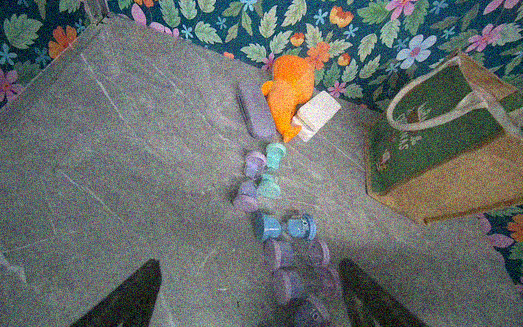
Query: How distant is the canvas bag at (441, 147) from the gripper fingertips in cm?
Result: About 42.2 cm
